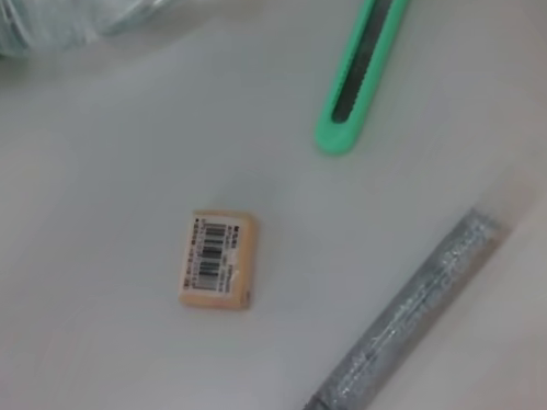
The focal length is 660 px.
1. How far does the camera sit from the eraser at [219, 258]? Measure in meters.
Roughly 0.224 m.
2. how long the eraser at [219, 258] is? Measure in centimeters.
Estimated 3.3 cm.
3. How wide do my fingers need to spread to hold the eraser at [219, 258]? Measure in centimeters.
I'd estimate 2.3 cm.
